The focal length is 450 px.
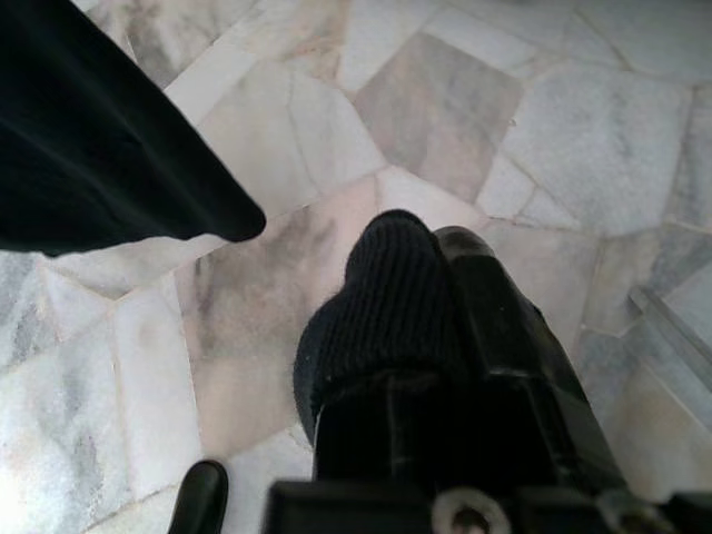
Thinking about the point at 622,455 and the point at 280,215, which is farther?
the point at 280,215

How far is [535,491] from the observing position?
0.060 meters

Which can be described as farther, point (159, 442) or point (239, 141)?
point (239, 141)

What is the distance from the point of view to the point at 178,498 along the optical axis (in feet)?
2.009

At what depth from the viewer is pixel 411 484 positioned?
5.8cm

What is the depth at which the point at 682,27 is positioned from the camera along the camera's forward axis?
79.8 cm

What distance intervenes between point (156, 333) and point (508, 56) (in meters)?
0.766

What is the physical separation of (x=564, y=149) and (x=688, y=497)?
2.490 ft

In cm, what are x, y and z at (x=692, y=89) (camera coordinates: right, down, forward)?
(56.9, -29.2, 75.5)

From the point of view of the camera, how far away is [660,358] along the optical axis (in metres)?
0.620

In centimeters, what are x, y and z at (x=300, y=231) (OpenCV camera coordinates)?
(-9.0, -4.9, 73.3)

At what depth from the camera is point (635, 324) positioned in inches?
25.06

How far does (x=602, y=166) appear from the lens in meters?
0.714

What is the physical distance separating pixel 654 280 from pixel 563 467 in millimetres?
711

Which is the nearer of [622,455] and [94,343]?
[622,455]

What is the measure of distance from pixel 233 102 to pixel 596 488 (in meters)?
0.867

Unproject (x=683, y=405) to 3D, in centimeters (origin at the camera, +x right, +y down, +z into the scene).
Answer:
(44.0, 19.3, 60.0)

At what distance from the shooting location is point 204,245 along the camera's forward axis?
2.439 ft

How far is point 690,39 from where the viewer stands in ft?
2.588

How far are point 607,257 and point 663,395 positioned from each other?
0.202 m

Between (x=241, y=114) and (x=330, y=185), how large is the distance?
0.227 m
